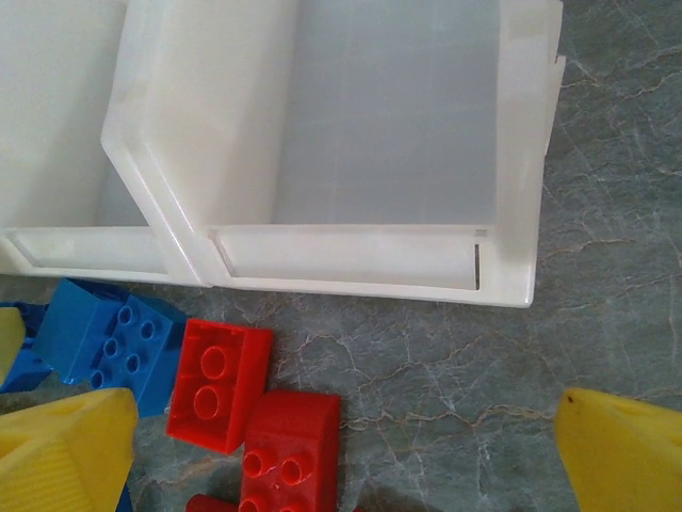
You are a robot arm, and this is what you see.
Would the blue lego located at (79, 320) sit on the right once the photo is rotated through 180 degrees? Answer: yes
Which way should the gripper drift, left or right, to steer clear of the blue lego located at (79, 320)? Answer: right
